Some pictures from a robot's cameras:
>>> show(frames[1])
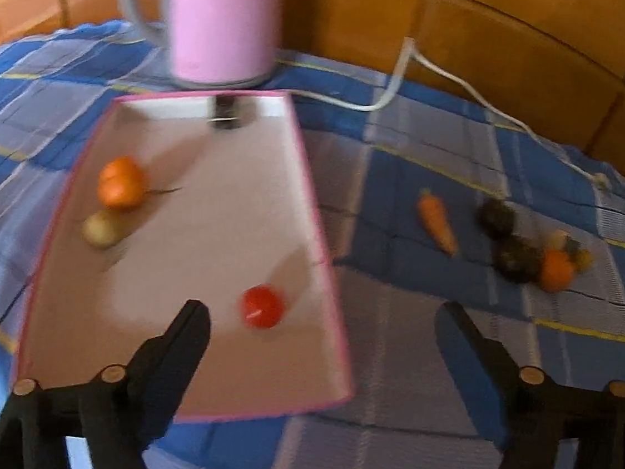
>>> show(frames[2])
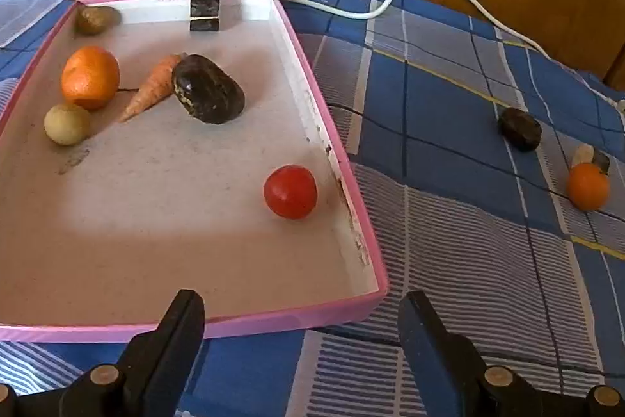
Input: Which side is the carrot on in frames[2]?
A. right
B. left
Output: B
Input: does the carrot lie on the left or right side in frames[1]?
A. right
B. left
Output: A
